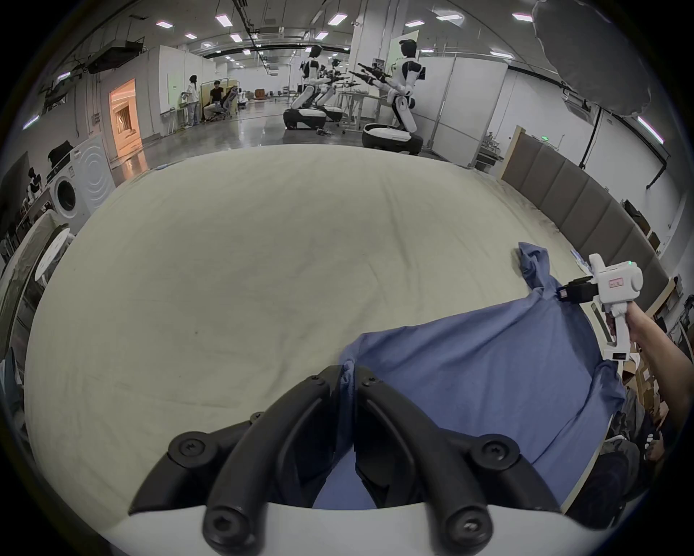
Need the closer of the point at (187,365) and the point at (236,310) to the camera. point at (187,365)
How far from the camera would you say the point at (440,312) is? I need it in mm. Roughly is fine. 236
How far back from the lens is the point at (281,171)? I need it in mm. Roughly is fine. 452
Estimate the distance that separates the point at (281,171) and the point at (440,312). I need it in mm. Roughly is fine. 471
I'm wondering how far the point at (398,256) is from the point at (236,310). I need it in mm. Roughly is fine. 225
